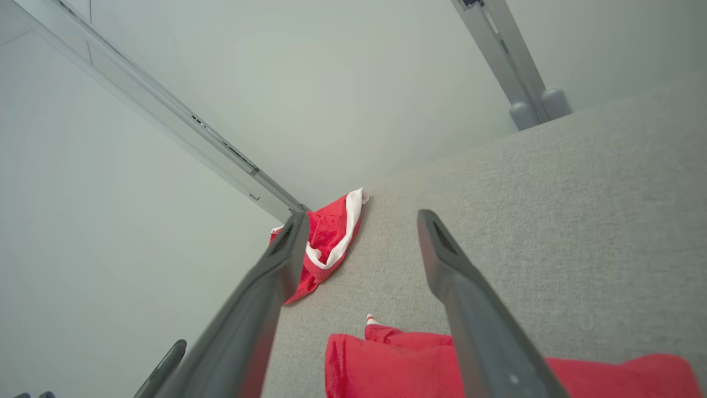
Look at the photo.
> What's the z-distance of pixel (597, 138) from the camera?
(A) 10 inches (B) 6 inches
(A) 10 inches
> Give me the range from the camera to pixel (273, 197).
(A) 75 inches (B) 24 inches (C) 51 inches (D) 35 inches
(C) 51 inches
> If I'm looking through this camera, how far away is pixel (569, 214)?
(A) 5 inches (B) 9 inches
(B) 9 inches
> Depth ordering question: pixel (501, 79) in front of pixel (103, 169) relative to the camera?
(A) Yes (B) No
(A) Yes
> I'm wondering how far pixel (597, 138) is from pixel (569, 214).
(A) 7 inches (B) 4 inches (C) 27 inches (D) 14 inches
(B) 4 inches
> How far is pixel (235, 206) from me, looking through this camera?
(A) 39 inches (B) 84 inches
(A) 39 inches
